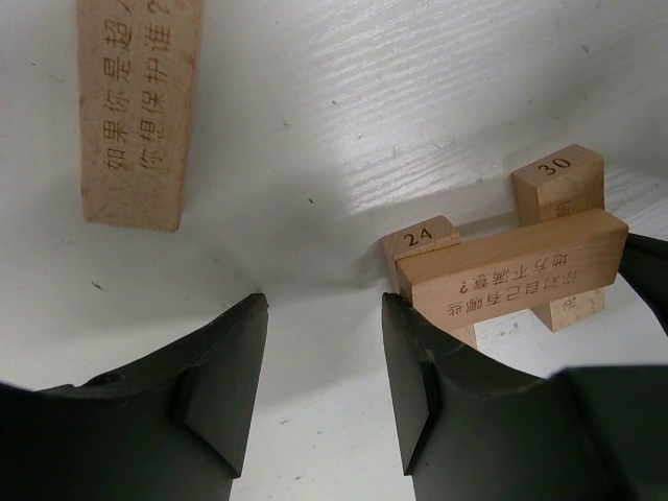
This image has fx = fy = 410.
Which of the tower or the loose wood block @ 137,116 leaves more empty space between itself and the bottom of the image?
Answer: The loose wood block
For the quickest grab of the tower, should the gripper parked at the right or left edge of the picture be used?
Answer: Right
Counting pixel columns from the left edge, does the loose wood block @ 137,116 sit in a higher-numbered column than the tower?
Answer: No
